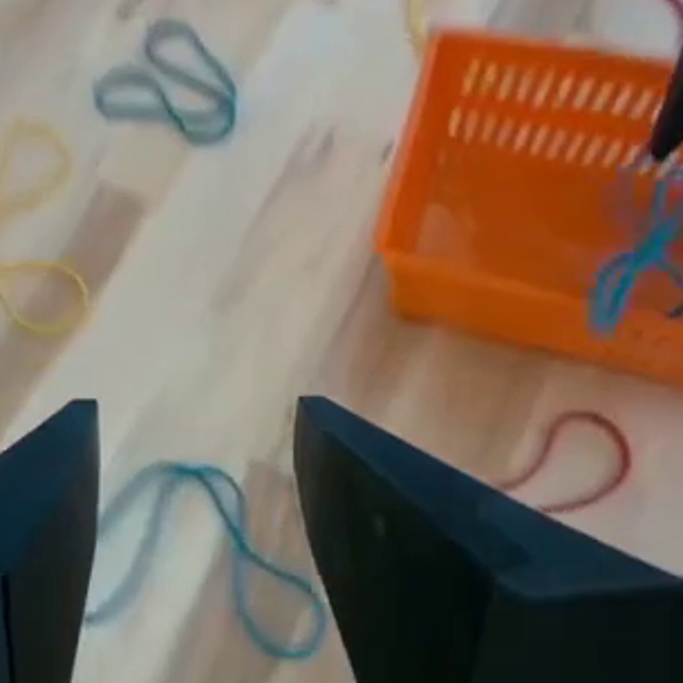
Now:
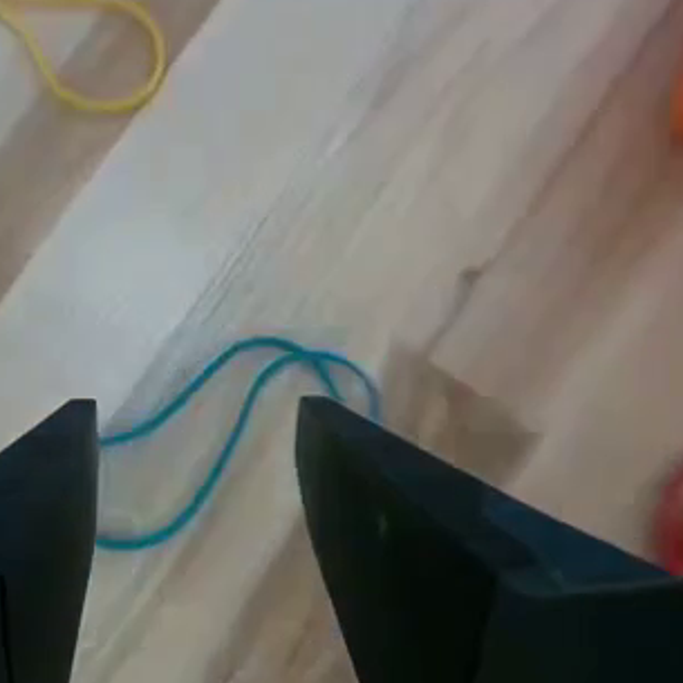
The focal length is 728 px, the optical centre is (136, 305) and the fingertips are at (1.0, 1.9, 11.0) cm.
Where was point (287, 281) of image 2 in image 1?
[178, 425]
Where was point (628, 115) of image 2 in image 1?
[370, 307]
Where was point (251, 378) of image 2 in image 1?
[161, 493]
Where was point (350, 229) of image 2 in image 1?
[214, 390]
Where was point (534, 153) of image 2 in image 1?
[319, 334]
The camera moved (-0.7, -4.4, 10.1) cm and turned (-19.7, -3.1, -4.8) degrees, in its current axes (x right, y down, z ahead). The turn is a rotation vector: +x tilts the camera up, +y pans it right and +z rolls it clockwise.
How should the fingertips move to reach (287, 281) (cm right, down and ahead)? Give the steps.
In image 1: (178, 425)
Lens distortion: small
With the camera's turn undone = (178, 425) rotated by (19.7, 3.1, 4.8) degrees = (219, 177)
Shift in y = 177 − 281 = -104 px
Pixels from centre = 177 − 305 = -128 px
Depth = (focal length × move down − pixels from centre × move ahead) / shift = (728 × (-4.4) − (-128) × 10.1) / (-104) = (-3203.2 − (-1292.8)) / (-104) = -1910.4 / (-104) = 18.4 cm
Right of the camera = (x − centre x) × depth / focal length = (287 − 136) × 18.4 / 728 = 3.8 cm
Down from the camera = (y − centre y) × depth / focal length = (281 − 305) × 18.4 / 728 = -0.6 cm
From the fingertips = (right, down, depth) − fingertips = (3.8, -0.6, 18.4) − (1.0, 1.9, 11.0) = (2.8, -2.5, 7.4) cm
Would the fingertips close on that exact spot? no
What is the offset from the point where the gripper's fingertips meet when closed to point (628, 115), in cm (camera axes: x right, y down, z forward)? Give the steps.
In image 1: (370, 307)
Lens distortion: small
With the camera's turn undone = (370, 307) rotated by (19.7, 3.1, 4.8) degrees = (439, 68)
Shift in x = 439 − 628 = -189 px
Pixels from centre = 439 − 136 = 303 px
Depth = (focal length × move right − pixels from centre × move ahead) / shift = (728 × (-0.7) − 303 × 10.1) / (-189) = (-509.6 − 3060.3) / (-189) = -3569.9 / (-189) = 18.9 cm
Right of the camera = (x − centre x) × depth / focal length = (628 − 136) × 18.9 / 728 = 12.8 cm
Down from the camera = (y − centre y) × depth / focal length = (115 − 305) × 18.9 / 728 = -4.9 cm
From the fingertips = (right, down, depth) − fingertips = (12.8, -4.9, 18.9) − (1.0, 1.9, 11.0) = (11.8, -6.8, 7.9) cm
Would the fingertips close on that exact spot? no
